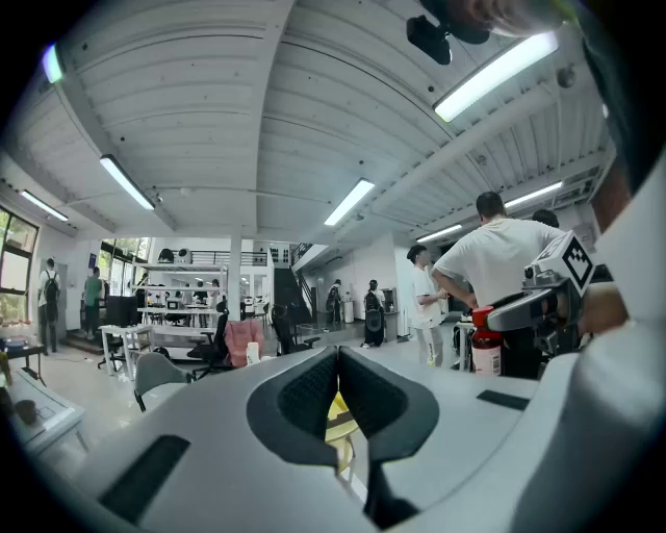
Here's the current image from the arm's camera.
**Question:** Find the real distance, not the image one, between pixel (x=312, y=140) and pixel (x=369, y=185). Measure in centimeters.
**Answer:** Around 83.3 cm, point to point.

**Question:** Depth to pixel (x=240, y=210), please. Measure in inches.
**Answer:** It's about 103.8 in away.

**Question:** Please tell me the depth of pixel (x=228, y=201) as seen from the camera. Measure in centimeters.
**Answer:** It's 228.9 cm away.

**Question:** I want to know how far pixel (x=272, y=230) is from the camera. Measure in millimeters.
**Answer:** Its depth is about 3508 mm.

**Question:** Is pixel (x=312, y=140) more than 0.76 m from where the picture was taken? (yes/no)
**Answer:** Yes.

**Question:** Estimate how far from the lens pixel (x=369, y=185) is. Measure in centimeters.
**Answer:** Depth: 171.9 cm.

